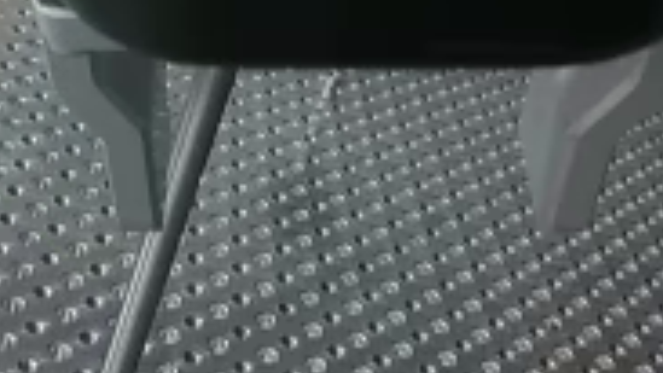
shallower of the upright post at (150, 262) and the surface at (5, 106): the upright post at (150, 262)
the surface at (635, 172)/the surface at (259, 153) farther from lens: the surface at (635, 172)
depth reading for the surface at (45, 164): 19.1 in
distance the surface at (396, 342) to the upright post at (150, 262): 6.1 in
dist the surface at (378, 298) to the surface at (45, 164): 6.3 in
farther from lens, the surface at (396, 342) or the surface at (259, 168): the surface at (259, 168)
